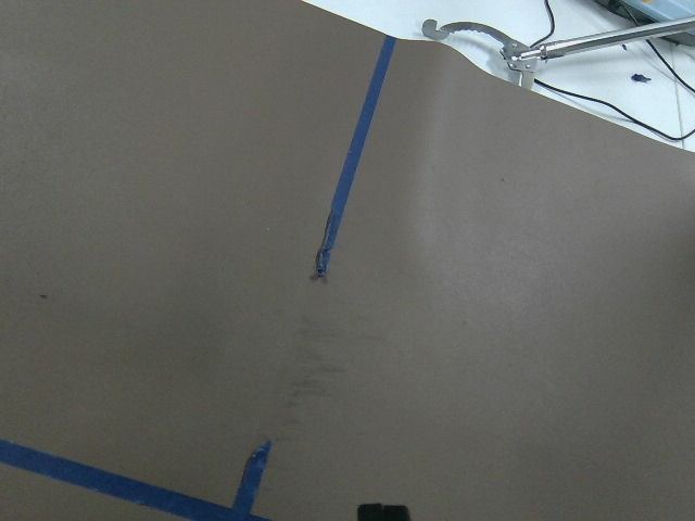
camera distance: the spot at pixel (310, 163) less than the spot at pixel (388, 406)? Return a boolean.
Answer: False
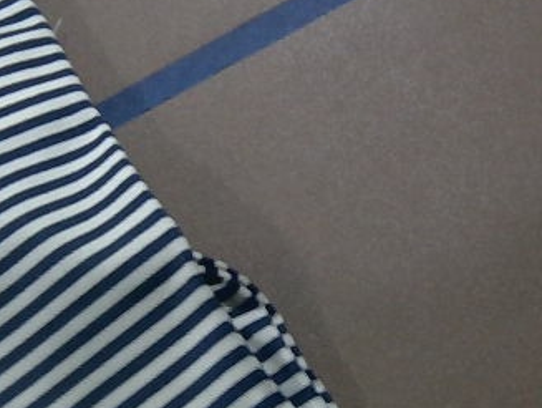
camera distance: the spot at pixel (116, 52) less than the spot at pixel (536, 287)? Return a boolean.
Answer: False
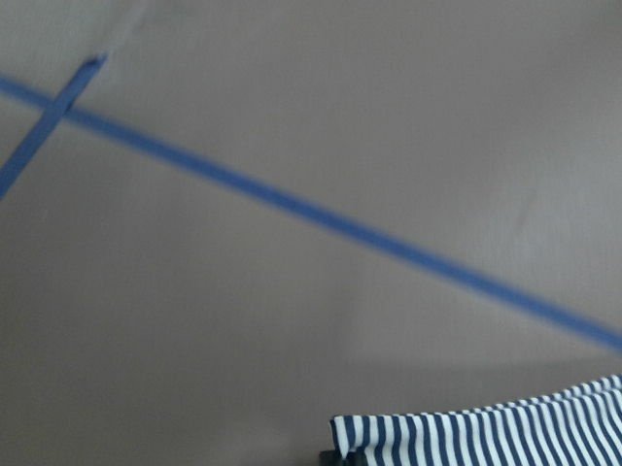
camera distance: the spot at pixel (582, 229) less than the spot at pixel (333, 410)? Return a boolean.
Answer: False
